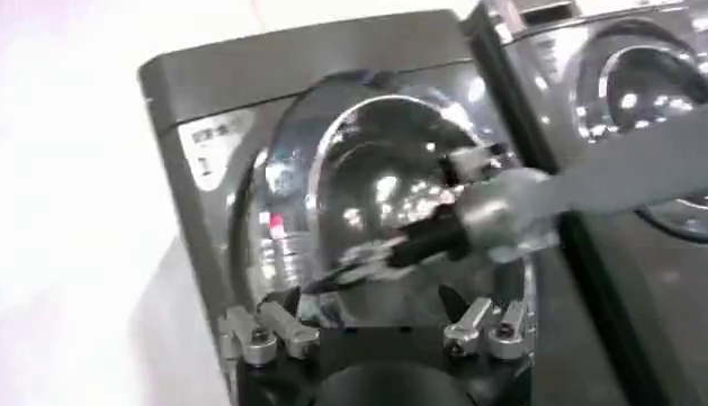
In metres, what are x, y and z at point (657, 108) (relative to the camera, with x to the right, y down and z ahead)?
(0.866, -0.269, 1.047)

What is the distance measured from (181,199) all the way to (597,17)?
3.732ft

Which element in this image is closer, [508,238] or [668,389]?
[508,238]

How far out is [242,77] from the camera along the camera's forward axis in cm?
69.4

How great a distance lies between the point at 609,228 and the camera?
803mm

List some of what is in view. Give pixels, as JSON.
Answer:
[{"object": "door", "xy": [378, 155]}]

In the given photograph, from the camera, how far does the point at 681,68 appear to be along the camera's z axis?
41.82 inches

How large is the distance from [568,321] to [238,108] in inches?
29.88

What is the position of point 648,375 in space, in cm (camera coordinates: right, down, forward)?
(57.6, 33.6, 71.1)

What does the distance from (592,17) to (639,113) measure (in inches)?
11.75

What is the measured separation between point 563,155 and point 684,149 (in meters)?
0.55

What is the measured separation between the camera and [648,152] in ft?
1.30

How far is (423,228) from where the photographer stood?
1.319ft

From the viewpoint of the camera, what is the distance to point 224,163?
64.0cm

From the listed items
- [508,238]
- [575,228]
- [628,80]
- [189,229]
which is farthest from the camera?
[628,80]

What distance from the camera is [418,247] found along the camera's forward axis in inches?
15.42

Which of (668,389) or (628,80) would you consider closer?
(668,389)

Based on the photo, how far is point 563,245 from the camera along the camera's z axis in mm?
822
